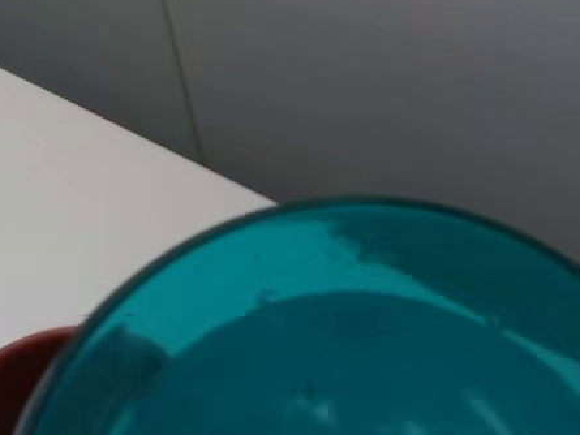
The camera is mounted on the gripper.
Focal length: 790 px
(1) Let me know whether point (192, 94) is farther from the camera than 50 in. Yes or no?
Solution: no
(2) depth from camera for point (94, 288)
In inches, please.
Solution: roughly 14.6 in
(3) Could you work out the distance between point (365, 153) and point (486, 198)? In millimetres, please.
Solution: roughly 87 mm
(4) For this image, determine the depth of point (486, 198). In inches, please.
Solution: roughly 19.2 in
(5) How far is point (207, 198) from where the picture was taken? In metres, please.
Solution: roughly 0.398 m
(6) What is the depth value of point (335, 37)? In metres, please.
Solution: roughly 0.472 m
